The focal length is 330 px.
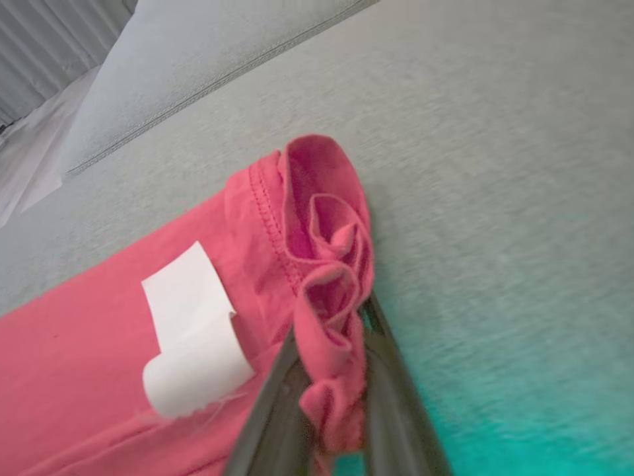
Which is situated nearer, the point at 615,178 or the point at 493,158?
the point at 615,178

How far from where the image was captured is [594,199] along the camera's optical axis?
0.094m

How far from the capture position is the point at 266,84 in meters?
0.239

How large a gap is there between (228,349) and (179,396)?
0.060 ft

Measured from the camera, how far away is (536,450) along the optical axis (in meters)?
0.065

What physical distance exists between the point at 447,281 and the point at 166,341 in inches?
3.46

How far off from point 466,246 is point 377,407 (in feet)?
0.201

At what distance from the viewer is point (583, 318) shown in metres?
0.077

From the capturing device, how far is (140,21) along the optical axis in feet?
2.584

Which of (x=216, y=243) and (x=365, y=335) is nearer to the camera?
(x=365, y=335)

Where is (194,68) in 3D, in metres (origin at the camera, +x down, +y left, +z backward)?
(-0.218, 0.158, -0.443)

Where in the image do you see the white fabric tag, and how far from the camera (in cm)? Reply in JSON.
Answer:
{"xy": [189, 318], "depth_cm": 10.1}

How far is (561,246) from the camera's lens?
0.090 meters

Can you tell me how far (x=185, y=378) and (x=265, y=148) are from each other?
12.3cm

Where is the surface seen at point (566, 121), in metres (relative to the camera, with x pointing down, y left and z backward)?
(-0.043, -0.091, -0.116)

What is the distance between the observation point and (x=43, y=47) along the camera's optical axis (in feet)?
9.309

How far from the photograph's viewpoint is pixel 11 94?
9.690ft

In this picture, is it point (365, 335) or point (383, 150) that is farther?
point (383, 150)
